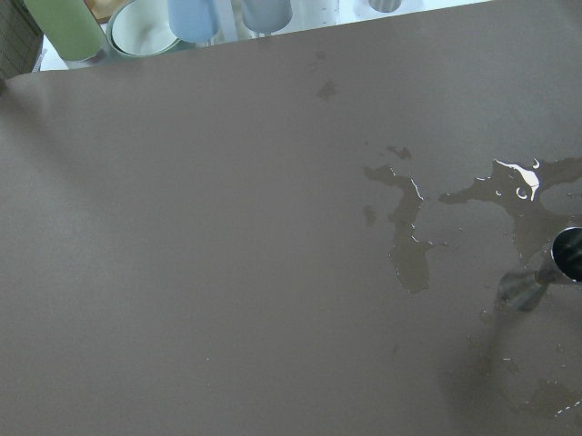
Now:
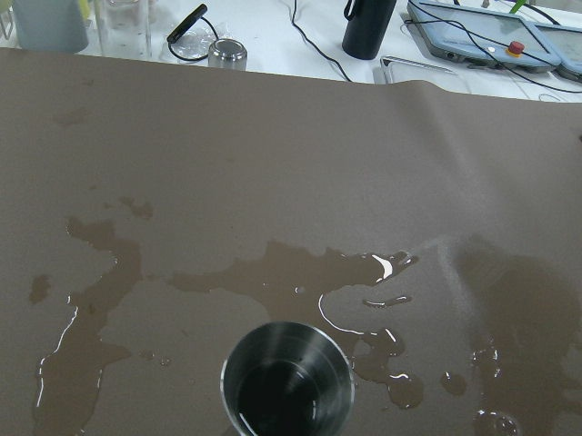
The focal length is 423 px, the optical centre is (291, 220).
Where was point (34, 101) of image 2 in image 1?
[297, 82]
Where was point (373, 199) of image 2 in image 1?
[560, 113]
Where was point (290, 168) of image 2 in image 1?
[491, 98]
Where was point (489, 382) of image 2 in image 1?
out of view
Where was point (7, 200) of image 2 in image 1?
[322, 162]
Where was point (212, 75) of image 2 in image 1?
[405, 23]
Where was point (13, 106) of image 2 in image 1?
[286, 90]
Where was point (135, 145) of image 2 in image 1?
[378, 104]
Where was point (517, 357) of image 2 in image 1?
out of view
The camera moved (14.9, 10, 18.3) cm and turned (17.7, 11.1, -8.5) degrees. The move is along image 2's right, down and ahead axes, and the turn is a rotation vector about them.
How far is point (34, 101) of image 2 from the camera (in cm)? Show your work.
In image 1: (297, 82)
Lens distortion: small
Corrected for the turn = (297, 82) rotated by (-17.7, -11.1, 8.5) degrees = (226, 213)
Disparity in x = 226 - 34 = 192 px
Pixels from centre = 226 - 291 = -65 px
Depth = (focal length * move right - pixels from centre * move ahead) / disparity = (423 * 14.9 - (-65) * 18.3) / 192 = (6302.7 - (-1189.5)) / 192 = 7492.2 / 192 = 39.0 cm
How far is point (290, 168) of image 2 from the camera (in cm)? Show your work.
In image 1: (491, 98)
Lens distortion: small
Corrected for the turn = (491, 98) rotated by (-17.7, -11.1, 8.5) degrees = (399, 257)
Disparity in x = 399 - 290 = 109 px
Pixels from centre = 399 - 291 = 108 px
Depth = (focal length * move right - pixels from centre * move ahead) / disparity = (423 * 14.9 - 108 * 18.3) / 109 = (6302.7 - 1976.4) / 109 = 4326.3 / 109 = 39.7 cm
